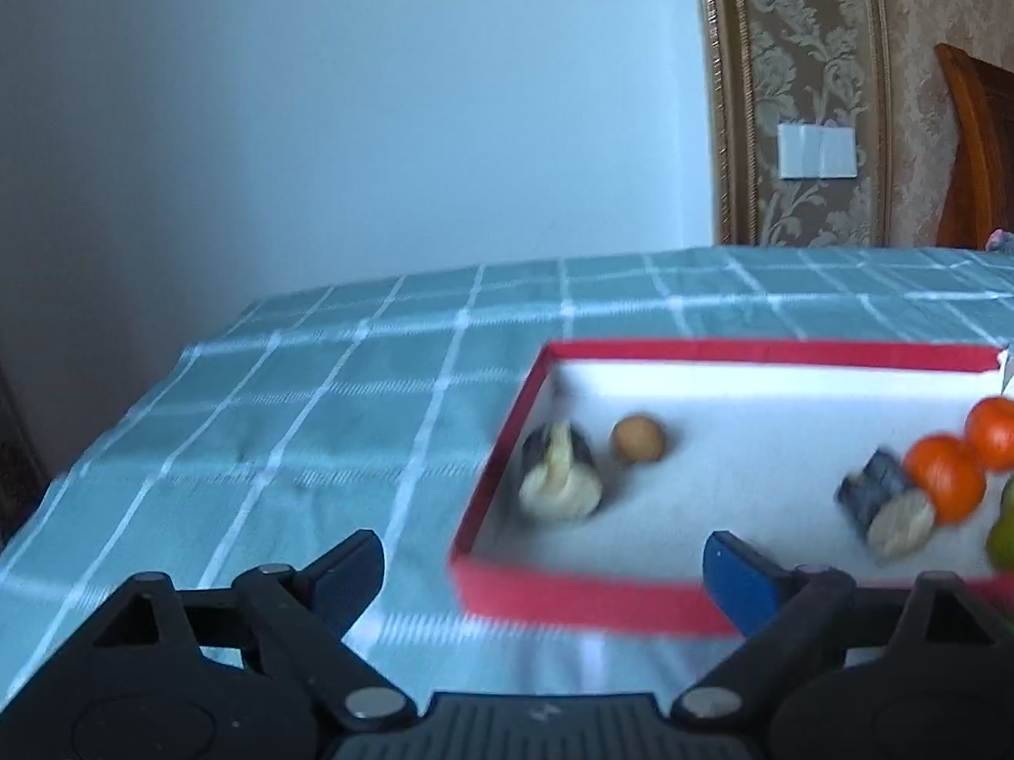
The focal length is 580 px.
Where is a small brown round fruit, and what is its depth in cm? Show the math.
Location: (639, 441)
Edges: (611, 438), (665, 438)
Apparent span = 665 - 611 = 54 px
Real span ≈ 2.7 cm
Depth = focal length * real span / apparent span = 580 * 2.7 / 54 = 29.0 cm
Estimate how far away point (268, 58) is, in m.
0.628
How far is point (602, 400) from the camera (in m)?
0.346
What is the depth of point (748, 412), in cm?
31.5
